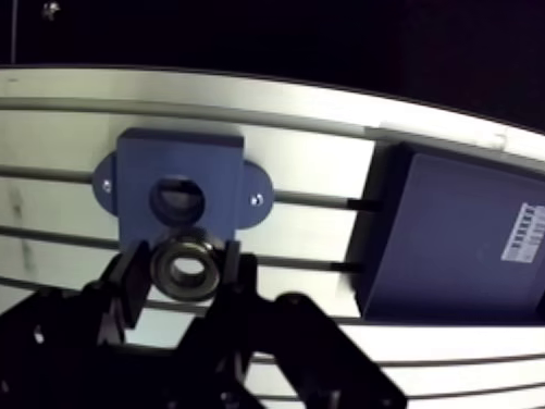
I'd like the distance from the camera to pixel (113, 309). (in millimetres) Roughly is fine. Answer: ~123 mm
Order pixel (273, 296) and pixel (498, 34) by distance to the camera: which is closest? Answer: pixel (498, 34)
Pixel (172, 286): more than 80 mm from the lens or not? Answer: yep
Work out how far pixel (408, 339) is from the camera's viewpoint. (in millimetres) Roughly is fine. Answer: ~334 mm
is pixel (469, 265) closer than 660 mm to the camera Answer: yep
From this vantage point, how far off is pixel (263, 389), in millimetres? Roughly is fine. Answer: ~349 mm
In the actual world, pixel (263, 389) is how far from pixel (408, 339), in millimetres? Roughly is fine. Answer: ~136 mm
